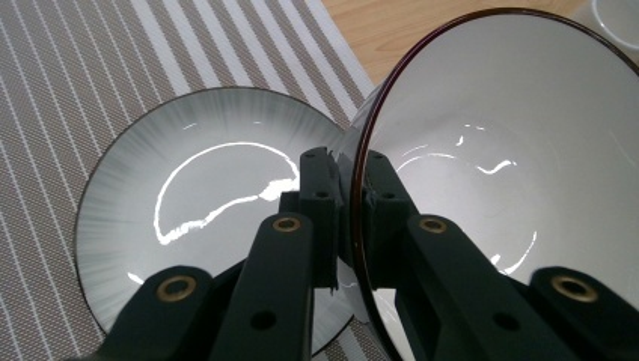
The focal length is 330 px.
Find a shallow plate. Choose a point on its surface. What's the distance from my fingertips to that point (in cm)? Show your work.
Where the fingertips would meet: at (348, 185), depth: about 11.2 cm
Shallow plate: at (195, 203), depth: about 21.8 cm
Forward = object depth - fingertip depth = 21.8 - 11.2 = 10.6 cm
Right of the fingertips: about -9.3 cm
Down from the fingertips: about 1.4 cm
Straight-line distance = sqrt(forward^2 + right^2 + down^2) = sqrt(10.6^2 + (-9.3)^2 + 1.4^2) = 14.2 cm
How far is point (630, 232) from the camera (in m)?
0.103
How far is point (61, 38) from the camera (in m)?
0.241
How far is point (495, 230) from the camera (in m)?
0.131
